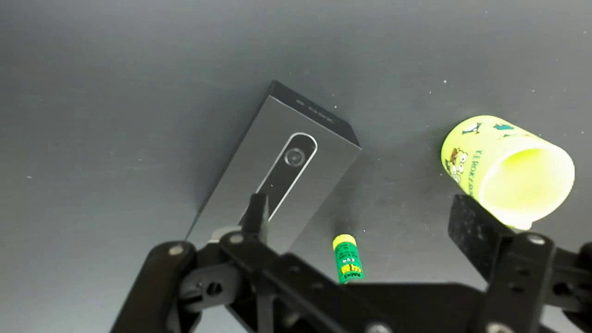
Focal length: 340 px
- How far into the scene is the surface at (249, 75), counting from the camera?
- approx. 36.5 cm
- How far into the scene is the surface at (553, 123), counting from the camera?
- approx. 39.2 cm
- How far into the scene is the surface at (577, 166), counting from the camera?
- approx. 41.7 cm
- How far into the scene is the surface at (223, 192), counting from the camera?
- approx. 33.7 cm
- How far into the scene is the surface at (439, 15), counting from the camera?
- approx. 34.3 cm
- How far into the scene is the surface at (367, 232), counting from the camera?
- approx. 45.4 cm
